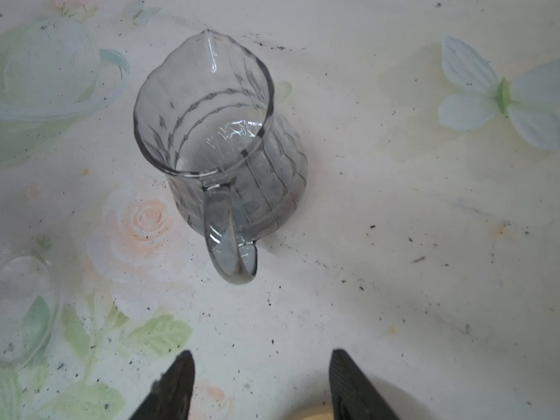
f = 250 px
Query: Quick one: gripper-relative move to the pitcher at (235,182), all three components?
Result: left: 13 millimeters, up: 42 millimeters and forward: 68 millimeters
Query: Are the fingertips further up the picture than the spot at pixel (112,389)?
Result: yes
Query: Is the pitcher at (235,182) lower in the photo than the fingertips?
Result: no
